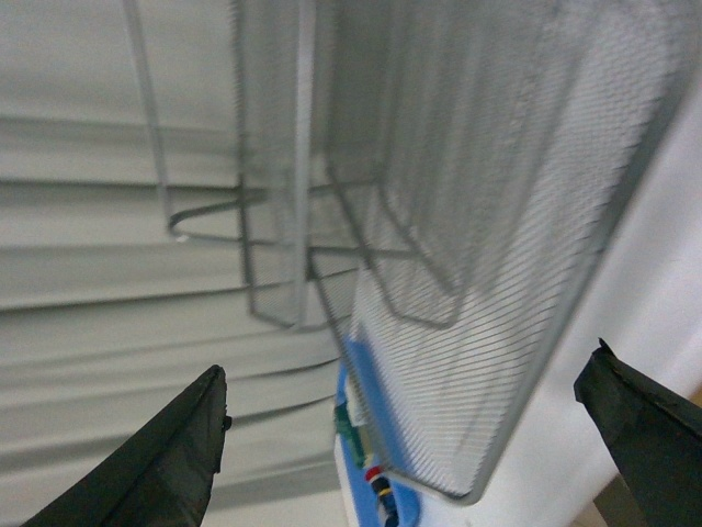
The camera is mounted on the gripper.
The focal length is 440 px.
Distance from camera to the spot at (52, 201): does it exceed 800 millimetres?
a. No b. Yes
a
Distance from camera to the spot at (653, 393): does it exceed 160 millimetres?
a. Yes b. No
b
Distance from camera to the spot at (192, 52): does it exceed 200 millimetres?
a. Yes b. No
a
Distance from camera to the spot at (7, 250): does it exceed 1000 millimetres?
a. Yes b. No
b
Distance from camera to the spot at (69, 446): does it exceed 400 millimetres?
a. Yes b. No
a
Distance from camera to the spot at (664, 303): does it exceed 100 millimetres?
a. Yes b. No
a
